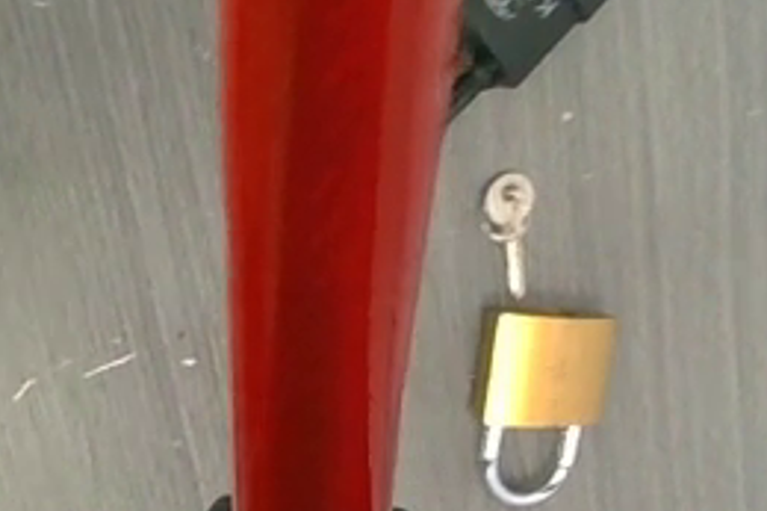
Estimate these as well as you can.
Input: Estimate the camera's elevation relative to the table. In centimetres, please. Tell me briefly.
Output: The lens's height over the table is 34.1 centimeters.
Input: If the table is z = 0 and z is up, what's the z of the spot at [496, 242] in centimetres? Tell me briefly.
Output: The spot at [496, 242] is 0.0 centimeters above the table.
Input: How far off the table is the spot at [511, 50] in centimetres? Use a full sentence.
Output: Relative to the table, the height of the spot at [511, 50] is 2.3 centimeters.
